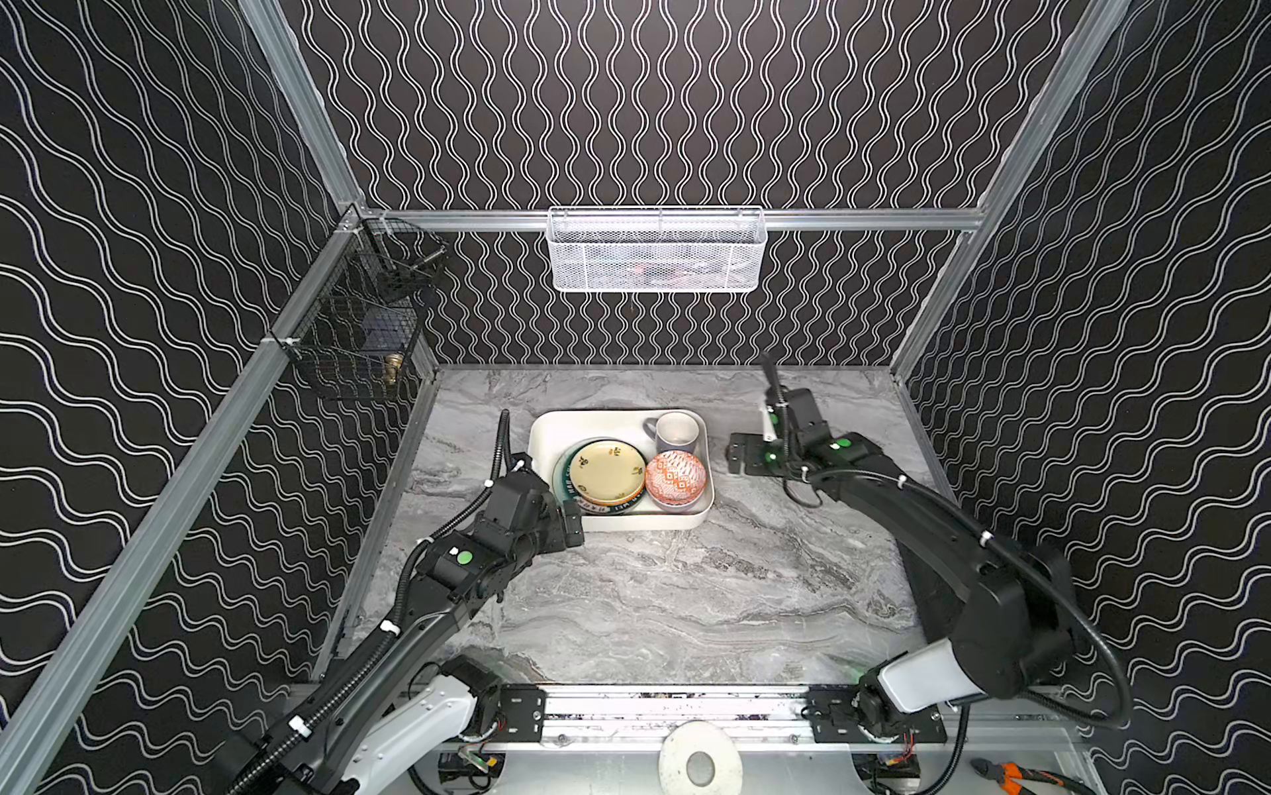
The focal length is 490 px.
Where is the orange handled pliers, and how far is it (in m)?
(1011, 776), 0.701 m
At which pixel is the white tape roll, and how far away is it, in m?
(681, 740), 0.734 m
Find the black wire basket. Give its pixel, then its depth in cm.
(355, 337), 95.6 cm
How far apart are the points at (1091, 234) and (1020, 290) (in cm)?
14.9
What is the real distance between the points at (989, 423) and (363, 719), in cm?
106.7
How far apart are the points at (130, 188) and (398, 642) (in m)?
0.557
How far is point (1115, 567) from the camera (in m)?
0.682
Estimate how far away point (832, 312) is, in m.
1.143
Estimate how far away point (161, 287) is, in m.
0.556
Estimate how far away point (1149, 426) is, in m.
0.634
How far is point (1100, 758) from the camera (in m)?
0.712
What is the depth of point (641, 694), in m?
0.788
